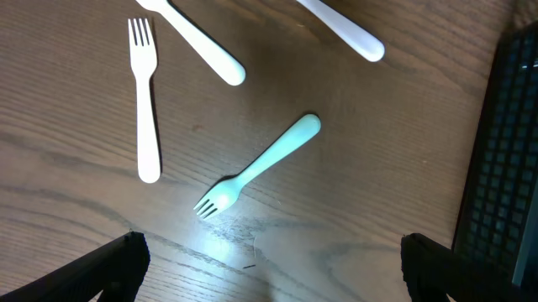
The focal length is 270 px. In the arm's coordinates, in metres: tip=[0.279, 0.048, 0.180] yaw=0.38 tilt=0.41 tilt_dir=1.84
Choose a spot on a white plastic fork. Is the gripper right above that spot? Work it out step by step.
White plastic fork: at (219, 198)
Spot straight below the gripper: (261, 174)
Offset right in the picture: about -0.042 m
Offset up in the picture: about -0.023 m
Picture right, in the arm's axes = (cos(yaw), sin(yaw)) = (cos(0.38), sin(0.38)) = (0.929, 0.371)
Picture up, in the arm's axes = (-sin(yaw), cos(yaw)) = (-0.371, 0.929)
Move = offset right * picture right + offset up * picture up = -0.042 * (0.929, 0.371) + (-0.023) * (-0.371, 0.929) = (-0.030, -0.037) m
Goal = tip + move = (0.279, 0.048) + (-0.030, -0.037) = (0.249, 0.011) m
Length of the move = sqrt((-0.030)^2 + (-0.037)^2) = 0.048 m
Lined up (within 0.02 m)? 0.048 >= 0.02, so no
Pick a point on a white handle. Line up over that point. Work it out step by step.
White handle: at (305, 128)
Spot straight below the gripper: (261, 174)
Offset right in the picture: about 0.045 m
Offset up in the picture: about 0.048 m
Picture right, in the arm's axes = (cos(yaw), sin(yaw)) = (cos(0.38), sin(0.38)) = (0.929, 0.371)
Picture up, in the arm's axes = (-sin(yaw), cos(yaw)) = (-0.371, 0.929)
Move = offset right * picture right + offset up * picture up = 0.045 * (0.929, 0.371) + 0.048 * (-0.371, 0.929) = (0.024, 0.061) m
Goal = tip + move = (0.279, 0.048) + (0.024, 0.061) = (0.303, 0.109) m
Length of the move = sqrt(0.024^2 + 0.061^2) = 0.066 m
Lined up before moving (within 0.02 m)? 0.066 >= 0.02, so no
